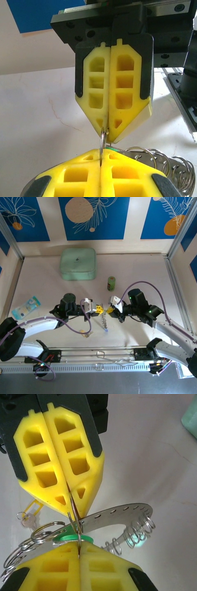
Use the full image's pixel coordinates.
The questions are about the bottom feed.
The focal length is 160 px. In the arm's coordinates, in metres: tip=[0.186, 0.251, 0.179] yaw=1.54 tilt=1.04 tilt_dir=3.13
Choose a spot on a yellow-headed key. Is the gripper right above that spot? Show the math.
Yellow-headed key: pixel (31, 511)
Spot straight below the gripper: (81, 577)
Offset right in the picture ≈ -0.092 m
Offset up in the picture ≈ 0.110 m
Picture right, in the arm's axes = (cos(yaw), sin(yaw)) = (cos(1.54), sin(1.54)) = (0.031, 1.000)
Picture up, in the arm's axes = (-sin(yaw), cos(yaw)) = (-1.000, 0.031)
Move = offset right × picture right + offset up × picture up = -0.092 × (0.031, 1.000) + 0.110 × (-1.000, 0.031) = (-0.113, -0.089) m
New position = tip + move = (0.186, 0.251) + (-0.113, -0.089) = (0.073, 0.162) m
Distance to move = √((-0.113)² + (-0.089)²) = 0.144 m
Lined up (within 0.02 m)? 0.144 ≥ 0.02, so no
